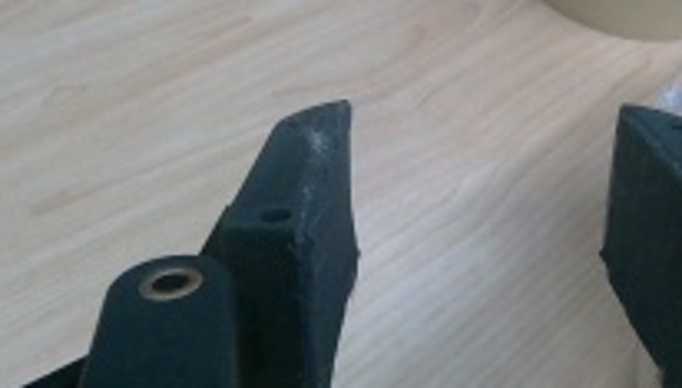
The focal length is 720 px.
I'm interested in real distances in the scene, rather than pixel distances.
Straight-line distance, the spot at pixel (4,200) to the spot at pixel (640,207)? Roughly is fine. Approximately 27 cm.
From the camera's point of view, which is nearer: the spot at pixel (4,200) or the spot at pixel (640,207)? It's the spot at pixel (640,207).
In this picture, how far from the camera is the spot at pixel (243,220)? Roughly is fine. Roughly 8 cm from the viewpoint.
